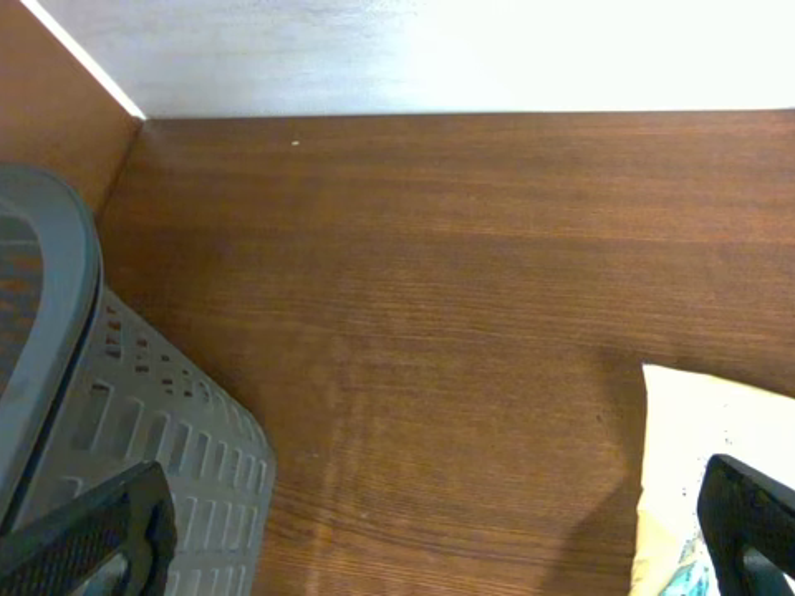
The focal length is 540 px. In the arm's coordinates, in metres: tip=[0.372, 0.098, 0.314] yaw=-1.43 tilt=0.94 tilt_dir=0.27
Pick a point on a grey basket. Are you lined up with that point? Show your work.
Grey basket: pixel (42, 381)
Spot straight below the gripper: (514, 553)
Gap right in the picture ≈ -0.136 m
Gap up in the picture ≈ 0.039 m
Picture right, in the arm's axes = (cos(yaw), sin(yaw)) = (cos(-1.43), sin(-1.43)) = (0.140, -0.990)
Picture up, in the arm's axes = (-sin(yaw), cos(yaw)) = (0.990, 0.140)
Move = gap right × picture right + gap up × picture up = -0.136 × (0.140, -0.990) + 0.039 × (0.990, 0.140) = (0.020, 0.140) m
New position = tip + move = (0.372, 0.098) + (0.020, 0.140) = (0.392, 0.238) m
Distance to move = √(0.020² + 0.140²) = 0.141 m
Lined up (within 0.02 m)? 0.141 ≥ 0.02, so no
